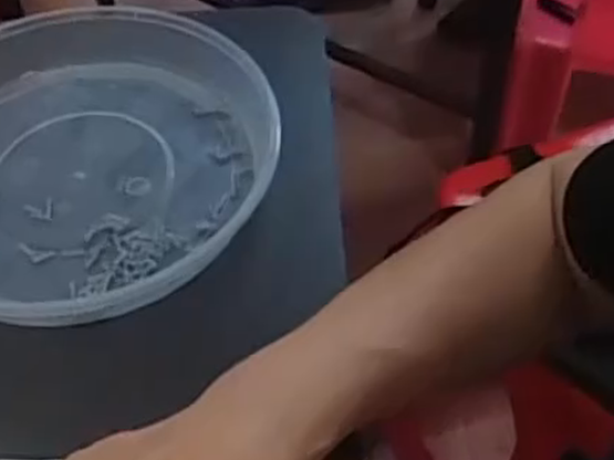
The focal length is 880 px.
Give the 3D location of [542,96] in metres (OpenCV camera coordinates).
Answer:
(0.335, -0.193, 1.279)

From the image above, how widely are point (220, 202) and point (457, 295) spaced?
0.159 meters

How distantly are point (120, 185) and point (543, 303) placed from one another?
243mm

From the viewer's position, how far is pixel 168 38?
0.561 m

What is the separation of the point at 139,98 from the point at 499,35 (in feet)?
4.175

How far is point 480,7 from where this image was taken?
1.743 m

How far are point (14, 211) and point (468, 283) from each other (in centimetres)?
25.8

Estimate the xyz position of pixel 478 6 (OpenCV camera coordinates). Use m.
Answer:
(0.338, -0.445, 1.743)

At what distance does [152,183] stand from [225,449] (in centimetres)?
22.3

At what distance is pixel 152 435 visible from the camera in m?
0.342

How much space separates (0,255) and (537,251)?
0.922 feet

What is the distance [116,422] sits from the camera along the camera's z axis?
477 mm

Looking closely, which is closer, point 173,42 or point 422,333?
point 422,333

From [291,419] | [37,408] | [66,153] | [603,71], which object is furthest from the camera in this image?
[603,71]

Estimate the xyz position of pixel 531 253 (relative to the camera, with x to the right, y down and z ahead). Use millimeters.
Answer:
(100, 10, 409)

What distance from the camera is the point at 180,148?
1.738 feet

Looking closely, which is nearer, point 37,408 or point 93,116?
point 37,408

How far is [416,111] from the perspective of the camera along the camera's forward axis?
1.645m

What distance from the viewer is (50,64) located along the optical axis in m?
0.569

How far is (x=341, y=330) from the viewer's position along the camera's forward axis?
38.3cm

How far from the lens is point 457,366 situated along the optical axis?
1.305ft

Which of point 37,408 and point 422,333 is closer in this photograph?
point 422,333

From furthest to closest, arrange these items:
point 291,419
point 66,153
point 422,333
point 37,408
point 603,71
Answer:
point 603,71 → point 66,153 → point 37,408 → point 422,333 → point 291,419
